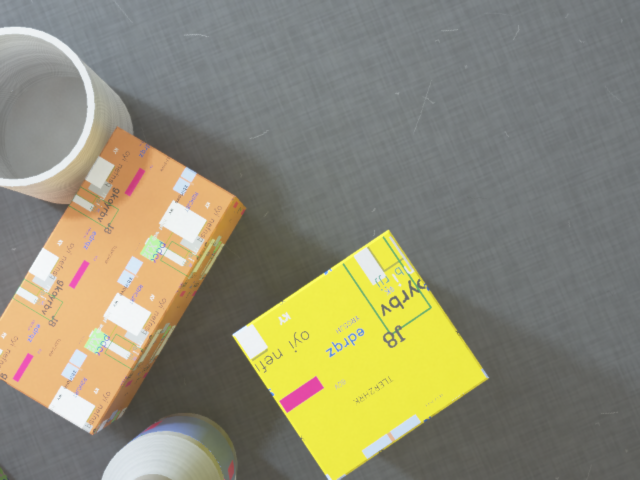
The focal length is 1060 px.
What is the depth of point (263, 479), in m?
0.569
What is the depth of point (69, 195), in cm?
53.9
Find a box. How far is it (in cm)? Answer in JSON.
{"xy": [113, 282], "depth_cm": 49.9}
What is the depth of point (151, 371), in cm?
57.2
